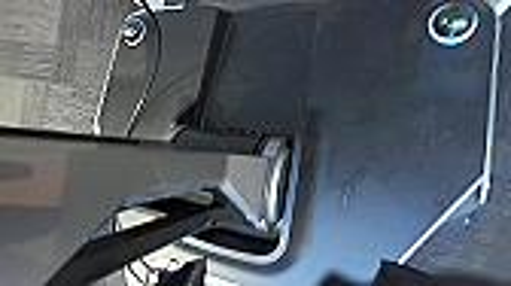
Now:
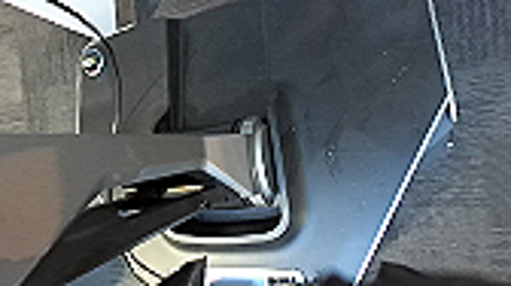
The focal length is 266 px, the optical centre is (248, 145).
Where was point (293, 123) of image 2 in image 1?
[316, 153]
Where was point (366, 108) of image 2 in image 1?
[395, 161]
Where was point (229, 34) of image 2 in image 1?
[276, 43]
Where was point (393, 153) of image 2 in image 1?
[409, 216]
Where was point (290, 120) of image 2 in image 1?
[314, 149]
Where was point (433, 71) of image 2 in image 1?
[476, 145]
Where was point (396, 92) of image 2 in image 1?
[431, 155]
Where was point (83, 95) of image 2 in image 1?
[116, 62]
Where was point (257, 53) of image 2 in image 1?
[299, 70]
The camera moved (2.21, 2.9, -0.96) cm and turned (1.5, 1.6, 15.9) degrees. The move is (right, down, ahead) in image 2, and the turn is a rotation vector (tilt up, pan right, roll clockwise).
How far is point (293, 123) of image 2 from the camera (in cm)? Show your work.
Match in image 1: (316, 153)
Lens distortion: small
Without the rotation = (316, 153) rotated by (-1.5, -1.6, -15.9) degrees = (309, 142)
Parallax in y = 142 - 123 = 19 px
Pixels from centre = 142 - 145 = -3 px
Depth = (focal length * move down - pixels from centre * move ahead) / parallax = (266 * 2.9 - (-3) * (-0.96)) / 19 = (771.4 - 2.88) / 19 = 768.52 / 19 = 40.4 cm
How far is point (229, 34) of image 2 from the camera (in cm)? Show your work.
Match in image 1: (276, 43)
Lens distortion: small
Without the rotation = (276, 43) rotated by (-1.5, -1.6, -15.9) degrees = (241, 48)
Parallax in y = 48 - 34 = 14 px
Pixels from centre = 48 - 145 = -97 px
Depth = (focal length * move down - pixels from centre * move ahead) / parallax = (266 * 2.9 - (-97) * (-0.96)) / 14 = (771.4 - 93.12) / 14 = 678.28 / 14 = 48.4 cm
